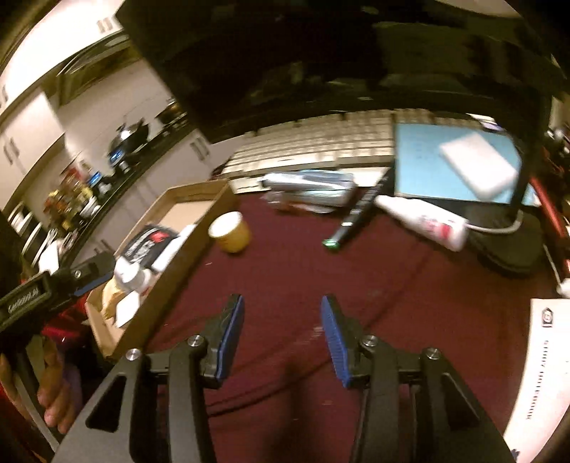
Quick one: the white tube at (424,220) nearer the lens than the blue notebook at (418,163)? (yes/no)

yes

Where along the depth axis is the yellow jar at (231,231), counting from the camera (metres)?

0.239 metres, roughly.

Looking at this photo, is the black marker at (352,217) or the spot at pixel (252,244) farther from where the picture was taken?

Looks like the spot at pixel (252,244).

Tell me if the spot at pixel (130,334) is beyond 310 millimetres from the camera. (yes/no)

no

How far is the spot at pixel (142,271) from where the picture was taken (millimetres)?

Around 221 millimetres.

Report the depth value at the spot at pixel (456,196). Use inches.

6.3 inches.

